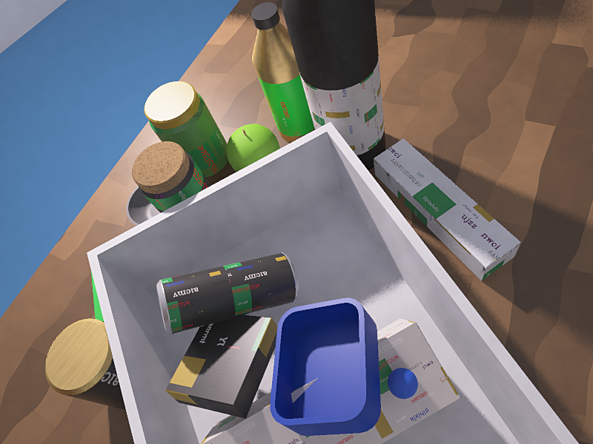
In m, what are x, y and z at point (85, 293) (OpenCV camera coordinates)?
(-0.282, 0.096, 0.608)

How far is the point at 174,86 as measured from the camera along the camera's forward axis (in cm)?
58.3

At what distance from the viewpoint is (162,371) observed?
1.597 ft

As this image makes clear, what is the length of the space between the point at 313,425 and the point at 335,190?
31.7 cm

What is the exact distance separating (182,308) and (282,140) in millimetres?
329

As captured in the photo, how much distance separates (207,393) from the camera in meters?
0.397

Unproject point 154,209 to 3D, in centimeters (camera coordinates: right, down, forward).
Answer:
(-20.2, -1.7, 64.7)

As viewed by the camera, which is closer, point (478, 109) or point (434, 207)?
point (434, 207)

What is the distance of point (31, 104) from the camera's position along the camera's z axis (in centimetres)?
225.5

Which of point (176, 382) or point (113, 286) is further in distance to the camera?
point (113, 286)

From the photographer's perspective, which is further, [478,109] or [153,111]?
[478,109]

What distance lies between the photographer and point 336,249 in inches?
21.86

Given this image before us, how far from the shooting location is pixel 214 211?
51.5 centimetres

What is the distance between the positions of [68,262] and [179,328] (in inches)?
11.99

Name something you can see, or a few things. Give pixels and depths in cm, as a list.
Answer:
- box [225,365]: 41.2 cm
- can [227,291]: 43.1 cm
- jar [187,125]: 56.9 cm
- bottle [280,74]: 54.4 cm

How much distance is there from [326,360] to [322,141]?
238 millimetres

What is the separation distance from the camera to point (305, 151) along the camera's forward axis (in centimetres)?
50.7

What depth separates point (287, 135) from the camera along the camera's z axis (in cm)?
64.4
